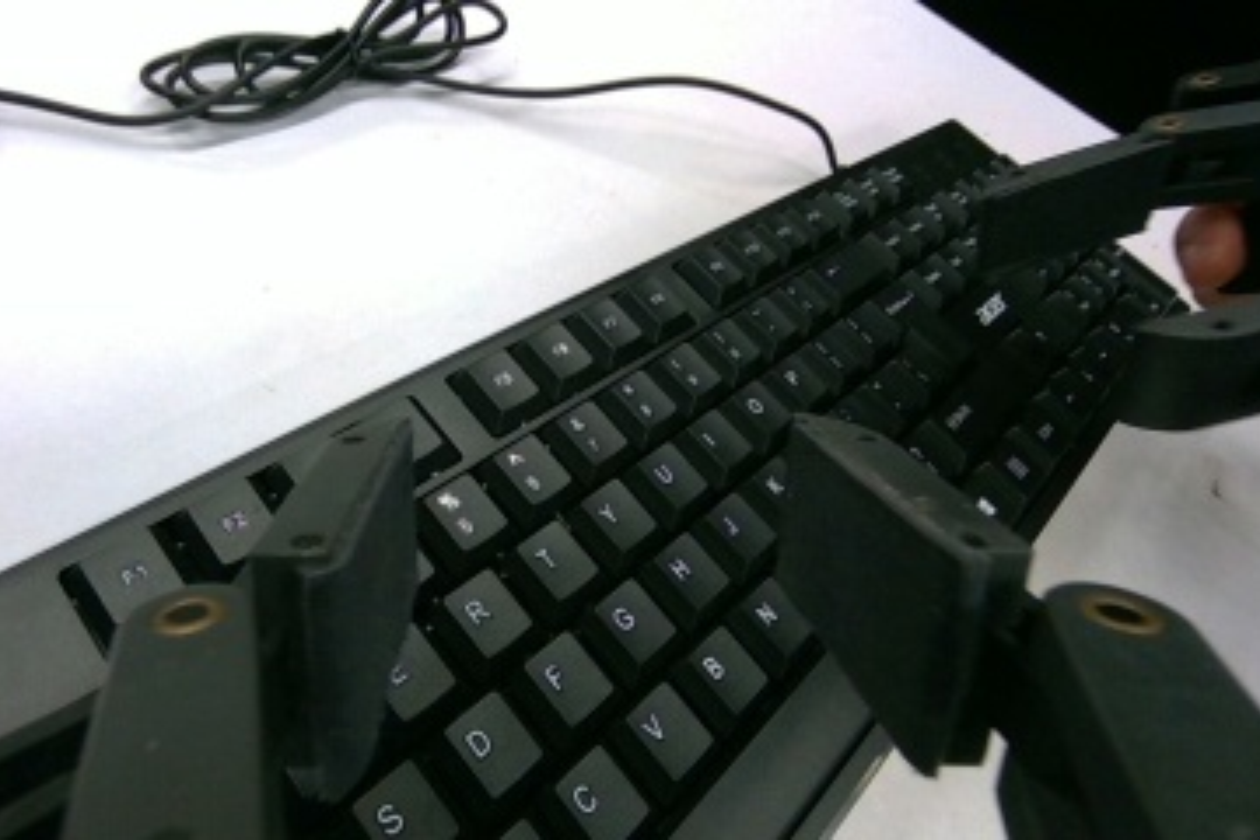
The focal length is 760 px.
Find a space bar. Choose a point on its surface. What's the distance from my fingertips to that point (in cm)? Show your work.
Where the fingertips would meet: at (603, 471), depth: about 11.4 cm
Space bar: at (764, 796), depth: about 14.2 cm
Ahead = object depth - fingertip depth = 14.2 - 11.4 = 2.8 cm
Right of the fingertips: about 3.3 cm
Down from the fingertips: about 6.3 cm
Straight-line distance = sqrt(ahead^2 + right^2 + down^2) = sqrt(2.8^2 + 3.3^2 + 6.3^2) = 7.6 cm
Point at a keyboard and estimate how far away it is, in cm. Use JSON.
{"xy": [624, 701], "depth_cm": 14.7}
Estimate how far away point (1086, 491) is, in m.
0.249
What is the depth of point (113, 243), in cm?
19.8
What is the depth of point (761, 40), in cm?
37.8
